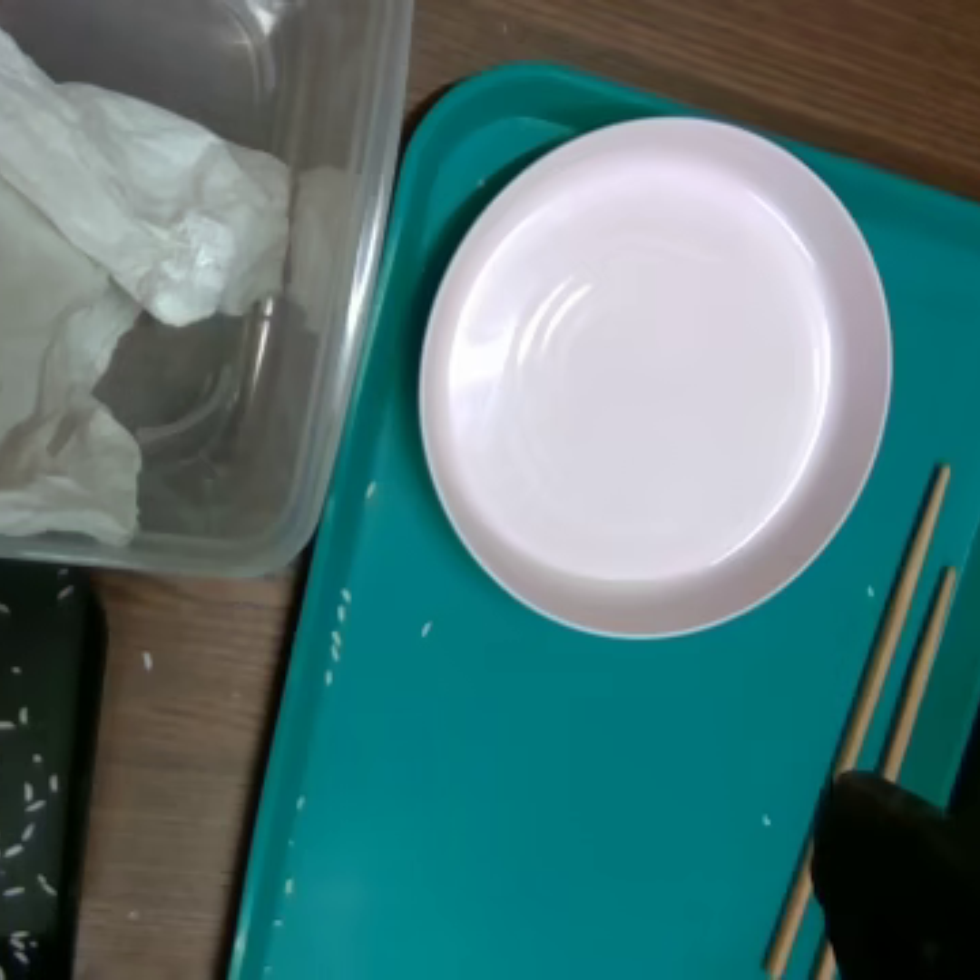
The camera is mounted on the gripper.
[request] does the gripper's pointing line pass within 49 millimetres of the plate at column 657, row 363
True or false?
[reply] false
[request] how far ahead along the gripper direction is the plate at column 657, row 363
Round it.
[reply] Approx. 25 centimetres.
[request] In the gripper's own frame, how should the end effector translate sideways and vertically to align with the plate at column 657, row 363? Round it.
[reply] Right by 10 centimetres, down by 3 centimetres.
